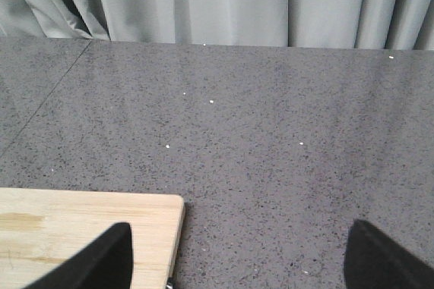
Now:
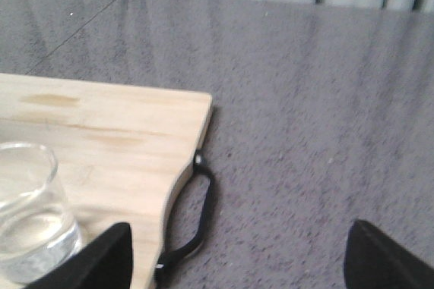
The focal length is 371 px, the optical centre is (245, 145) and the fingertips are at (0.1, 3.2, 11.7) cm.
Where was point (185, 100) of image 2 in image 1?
[155, 207]
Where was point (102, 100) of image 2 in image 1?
[68, 216]
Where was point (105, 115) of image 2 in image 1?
[72, 239]
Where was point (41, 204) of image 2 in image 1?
out of view
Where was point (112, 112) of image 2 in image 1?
[79, 234]
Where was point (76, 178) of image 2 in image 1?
out of view
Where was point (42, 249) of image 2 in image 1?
out of view
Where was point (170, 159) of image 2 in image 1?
out of view
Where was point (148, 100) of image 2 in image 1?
[117, 211]
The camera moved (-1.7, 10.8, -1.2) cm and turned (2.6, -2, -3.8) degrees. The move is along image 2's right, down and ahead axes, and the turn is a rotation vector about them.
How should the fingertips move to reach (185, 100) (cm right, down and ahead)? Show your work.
Match in image 1: (155, 207)
Lens distortion: small
With the camera's turn undone = (155, 207) rotated by (-2.6, 2, 3.8) degrees = (163, 218)
Shift in y = 218 - 100 = 118 px
Pixels from centre = 218 - 145 = 73 px
Depth = (focal length * move down - pixels from centre * move ahead) / shift = (371 * 10.8 - 73 * (-1.2)) / 118 = (4006.8 - (-87.6)) / 118 = 4094.4 / 118 = 34.7 cm
Right of the camera = (x - centre x) * depth / focal length = (185 - 245) * 34.7 / 371 = -5.6 cm
Down from the camera = (y - centre y) * depth / focal length = (100 - 145) * 34.7 / 371 = -4.2 cm
From the fingertips = (right, down, depth) - fingertips = (-5.6, -4.2, 34.7) - (0.1, 3.2, 11.7) = (-5.7, -7.4, 23.0) cm
Would the fingertips close on that exact spot? no
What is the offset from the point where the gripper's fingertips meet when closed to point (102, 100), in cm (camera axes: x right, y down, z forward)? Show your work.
Match in image 1: (68, 216)
Lens distortion: small
With the camera's turn undone = (68, 216) rotated by (-2.6, 2, 3.8) degrees = (77, 221)
Shift in y = 221 - 100 = 121 px
Pixels from centre = 221 - 145 = 76 px
Depth = (focal length * move down - pixels from centre * move ahead) / shift = (371 * 10.8 - 76 * (-1.2)) / 121 = (4006.8 - (-91.2)) / 121 = 4098 / 121 = 33.9 cm
Right of the camera = (x - centre x) * depth / focal length = (102 - 245) * 33.9 / 371 = -13.1 cm
Down from the camera = (y - centre y) * depth / focal length = (100 - 145) * 33.9 / 371 = -4.1 cm
From the fingertips = (right, down, depth) - fingertips = (-13.1, -4.1, 33.9) - (0.1, 3.2, 11.7) = (-13.2, -7.3, 22.2) cm
Would the fingertips close on that exact spot? no
